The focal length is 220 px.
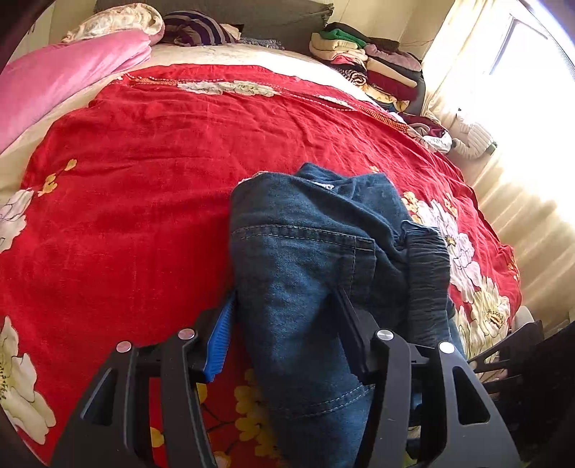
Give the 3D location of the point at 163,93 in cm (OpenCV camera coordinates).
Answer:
(-19.7, -23.2, 25.8)

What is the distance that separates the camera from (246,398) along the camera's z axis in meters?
0.10

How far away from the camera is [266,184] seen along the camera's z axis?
0.434 feet

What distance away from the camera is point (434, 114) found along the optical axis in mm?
1297

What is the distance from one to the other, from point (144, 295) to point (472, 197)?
2.206 feet

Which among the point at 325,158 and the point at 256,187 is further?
the point at 325,158

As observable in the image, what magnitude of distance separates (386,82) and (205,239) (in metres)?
1.90

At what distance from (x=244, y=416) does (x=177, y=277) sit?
9.4cm

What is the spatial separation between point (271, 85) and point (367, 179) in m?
0.39

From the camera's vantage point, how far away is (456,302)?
0.19m

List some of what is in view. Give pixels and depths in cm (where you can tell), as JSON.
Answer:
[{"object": "pink quilt", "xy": [54, 79]}, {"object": "bright curtained window", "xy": [521, 108]}, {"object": "red flowered bedspread", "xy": [144, 180], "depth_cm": 15.9}]

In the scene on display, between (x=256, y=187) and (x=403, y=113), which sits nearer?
(x=256, y=187)

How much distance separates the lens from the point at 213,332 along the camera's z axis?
8.0 centimetres

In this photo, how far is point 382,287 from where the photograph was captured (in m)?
0.12

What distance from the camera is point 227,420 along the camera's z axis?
0.09 metres

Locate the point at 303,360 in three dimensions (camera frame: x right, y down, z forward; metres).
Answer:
(0.008, 0.056, 0.090)

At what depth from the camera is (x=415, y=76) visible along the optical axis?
1.26 metres
